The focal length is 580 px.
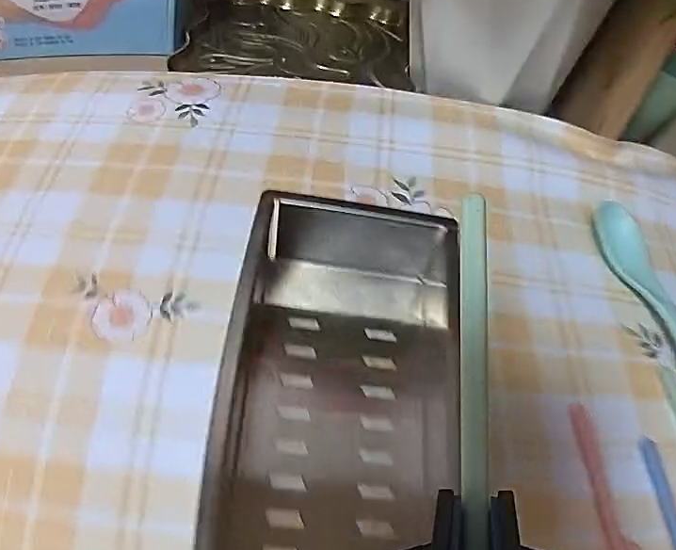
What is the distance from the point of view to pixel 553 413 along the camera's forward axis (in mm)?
263

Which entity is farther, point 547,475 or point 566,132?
point 566,132

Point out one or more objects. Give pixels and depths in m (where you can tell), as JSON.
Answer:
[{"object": "pale green plastic chopstick", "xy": [473, 334]}, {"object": "checked worktop", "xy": [7, 391], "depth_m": 0.238}, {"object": "long perforated stainless-steel tray", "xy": [327, 410], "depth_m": 0.251}]

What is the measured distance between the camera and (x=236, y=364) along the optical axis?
216mm

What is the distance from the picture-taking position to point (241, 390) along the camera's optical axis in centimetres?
22.7

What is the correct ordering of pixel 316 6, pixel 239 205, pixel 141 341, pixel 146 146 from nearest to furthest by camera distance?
pixel 141 341 → pixel 239 205 → pixel 146 146 → pixel 316 6

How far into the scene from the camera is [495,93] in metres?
0.41

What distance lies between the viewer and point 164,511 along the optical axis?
0.21 meters

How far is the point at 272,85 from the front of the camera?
41.1 cm

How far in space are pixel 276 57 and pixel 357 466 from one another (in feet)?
1.23

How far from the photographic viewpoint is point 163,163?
1.127 ft

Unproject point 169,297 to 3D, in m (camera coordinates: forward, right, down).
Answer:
(0.281, -0.085, 0.009)

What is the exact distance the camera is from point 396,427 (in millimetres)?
249

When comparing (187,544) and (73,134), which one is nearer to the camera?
(187,544)

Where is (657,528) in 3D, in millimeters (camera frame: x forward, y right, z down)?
(226, 149, 120)

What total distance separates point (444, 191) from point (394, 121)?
7.2 cm

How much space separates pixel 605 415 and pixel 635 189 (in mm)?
203

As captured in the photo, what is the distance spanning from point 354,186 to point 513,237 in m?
0.10
